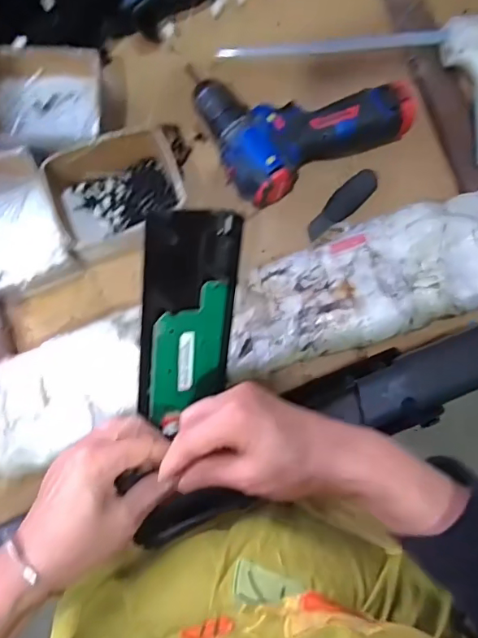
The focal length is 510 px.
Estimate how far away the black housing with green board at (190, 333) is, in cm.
38.2
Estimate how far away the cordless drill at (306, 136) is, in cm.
54.5
